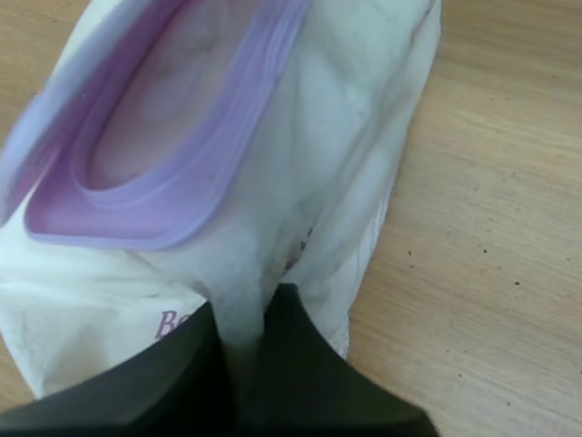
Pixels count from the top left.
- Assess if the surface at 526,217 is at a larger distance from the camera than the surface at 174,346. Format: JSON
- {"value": true}
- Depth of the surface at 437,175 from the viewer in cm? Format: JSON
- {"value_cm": 17.8}
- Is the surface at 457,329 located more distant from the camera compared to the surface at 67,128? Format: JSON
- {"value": true}
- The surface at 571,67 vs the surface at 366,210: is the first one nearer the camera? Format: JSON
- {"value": false}
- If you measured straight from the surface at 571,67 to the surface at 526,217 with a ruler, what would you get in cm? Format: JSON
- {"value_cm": 7.8}
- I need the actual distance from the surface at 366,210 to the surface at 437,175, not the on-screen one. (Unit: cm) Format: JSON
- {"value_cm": 4.8}
